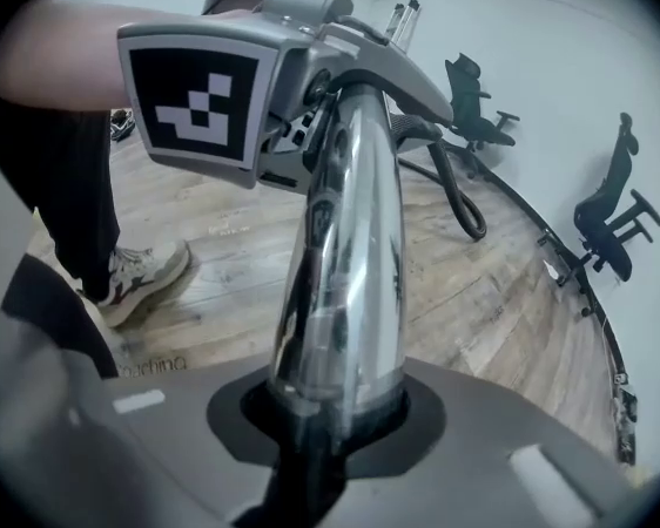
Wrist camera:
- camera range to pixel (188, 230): 0.436 m
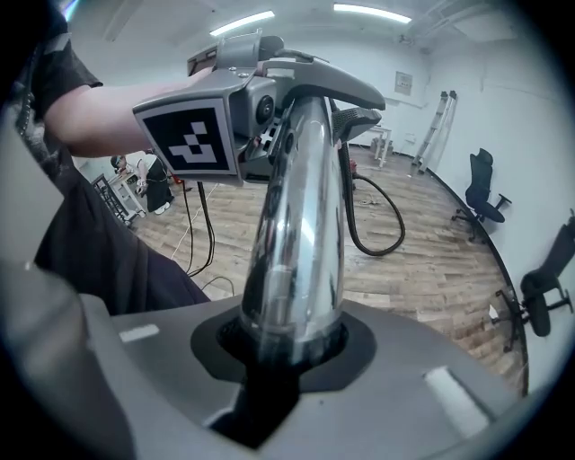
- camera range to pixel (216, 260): 1.091 m
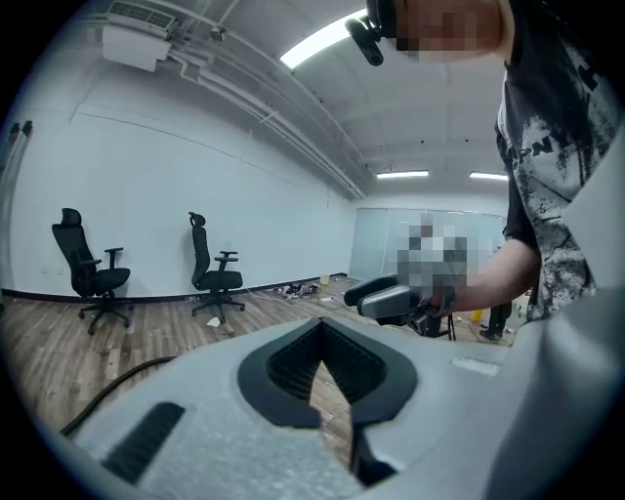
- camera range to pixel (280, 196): 2.711 m
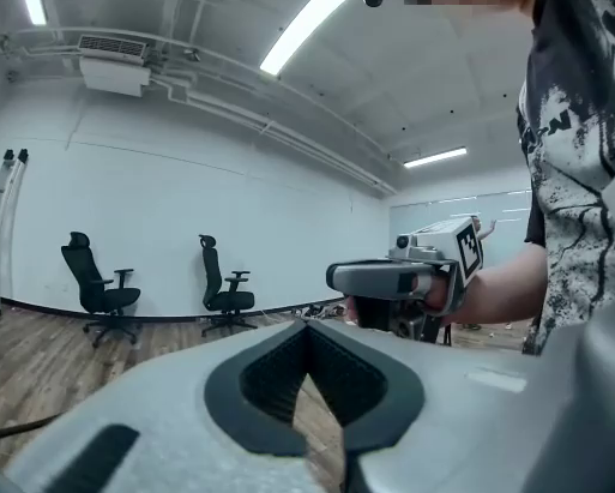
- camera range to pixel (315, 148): 2.779 m
